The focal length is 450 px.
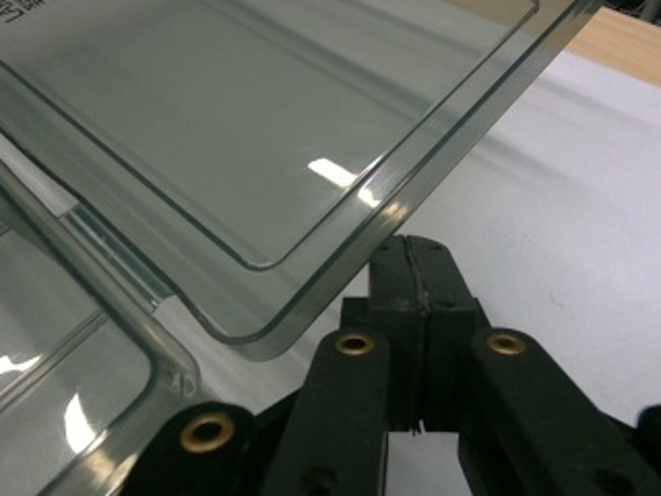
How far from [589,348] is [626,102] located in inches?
4.23

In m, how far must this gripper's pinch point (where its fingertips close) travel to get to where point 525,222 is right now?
0.051

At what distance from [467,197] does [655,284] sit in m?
0.059

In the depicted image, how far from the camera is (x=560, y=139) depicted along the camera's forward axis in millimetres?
154

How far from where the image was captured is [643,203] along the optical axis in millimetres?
136

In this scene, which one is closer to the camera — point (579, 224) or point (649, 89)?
point (579, 224)

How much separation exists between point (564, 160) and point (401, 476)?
0.115 metres

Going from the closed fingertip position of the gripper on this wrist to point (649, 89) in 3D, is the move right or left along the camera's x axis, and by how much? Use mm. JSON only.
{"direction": "right", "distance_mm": 107}

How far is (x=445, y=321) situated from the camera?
73 mm

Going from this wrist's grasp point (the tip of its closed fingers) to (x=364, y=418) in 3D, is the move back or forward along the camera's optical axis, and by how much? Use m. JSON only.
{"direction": "back", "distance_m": 0.058}

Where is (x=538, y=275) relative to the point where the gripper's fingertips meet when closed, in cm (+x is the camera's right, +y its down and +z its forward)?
(4.1, 0.2, 1.3)

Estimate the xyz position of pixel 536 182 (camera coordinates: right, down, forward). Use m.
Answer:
(0.068, -0.022, 0.143)

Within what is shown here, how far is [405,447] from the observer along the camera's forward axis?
0.097 meters

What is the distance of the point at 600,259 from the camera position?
126mm

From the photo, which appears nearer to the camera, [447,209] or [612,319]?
[612,319]

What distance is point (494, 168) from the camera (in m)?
0.148

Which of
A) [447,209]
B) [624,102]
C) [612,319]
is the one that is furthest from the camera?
[624,102]

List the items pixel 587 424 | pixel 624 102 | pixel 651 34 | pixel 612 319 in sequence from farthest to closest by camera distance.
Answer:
1. pixel 651 34
2. pixel 624 102
3. pixel 612 319
4. pixel 587 424

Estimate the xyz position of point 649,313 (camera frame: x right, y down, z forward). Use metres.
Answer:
(0.087, 0.018, 0.115)

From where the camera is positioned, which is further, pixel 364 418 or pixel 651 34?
pixel 651 34

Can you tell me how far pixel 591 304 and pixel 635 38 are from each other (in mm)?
194

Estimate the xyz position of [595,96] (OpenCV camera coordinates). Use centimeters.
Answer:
(10.3, -5.9, 16.6)

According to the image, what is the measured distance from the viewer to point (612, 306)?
0.117m

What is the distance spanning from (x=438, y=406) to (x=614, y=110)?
14.6 cm

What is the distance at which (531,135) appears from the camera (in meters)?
0.156

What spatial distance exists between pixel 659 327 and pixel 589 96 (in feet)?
0.319

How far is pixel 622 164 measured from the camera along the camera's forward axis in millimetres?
146
